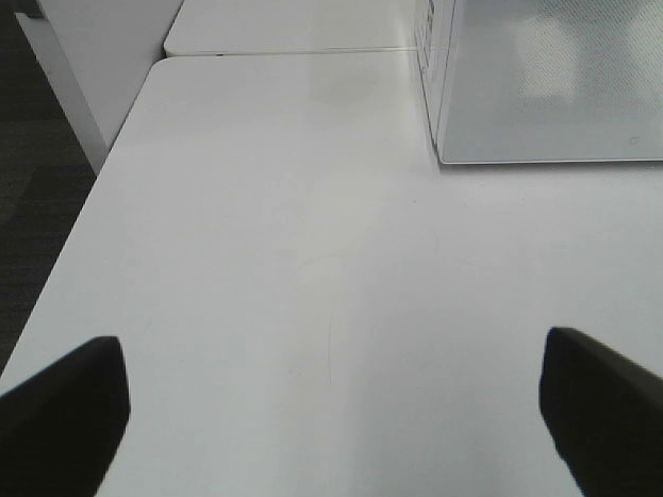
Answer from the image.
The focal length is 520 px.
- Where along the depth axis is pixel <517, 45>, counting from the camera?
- Roughly 42.5 centimeters
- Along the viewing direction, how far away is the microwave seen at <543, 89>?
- Roughly 45.8 centimeters
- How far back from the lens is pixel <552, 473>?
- Roughly 34.4 centimeters
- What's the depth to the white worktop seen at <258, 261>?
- Roughly 47.3 centimeters
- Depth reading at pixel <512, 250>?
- Roughly 46.4 centimeters
